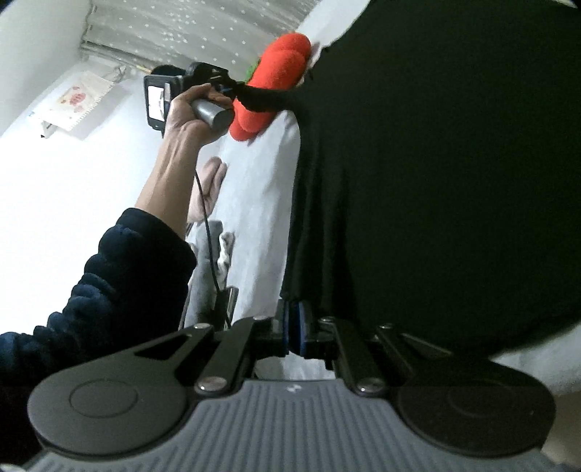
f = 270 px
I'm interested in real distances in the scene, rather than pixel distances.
Please estimate how far the spot at pixel (111, 108) lies from the spot at pixel (94, 120). Use a full sentence.
Measured in 3D, the distance from the spot at pixel (111, 108) to the spot at pixel (94, 120) is 254 millimeters.
Please estimate how far the spot at pixel (220, 193) lies from the spot at pixel (141, 74). Use a full sentence.
Measured in 3D, the distance from the spot at pixel (220, 193) to the spot at pixel (141, 74) is 2602 millimeters.
Please estimate how far the spot at pixel (470, 71) lies from the spot at pixel (215, 362). Use a full sentence.
Measured in 3D, the distance from the spot at pixel (470, 71) to the spot at pixel (215, 362) is 242 millimeters.
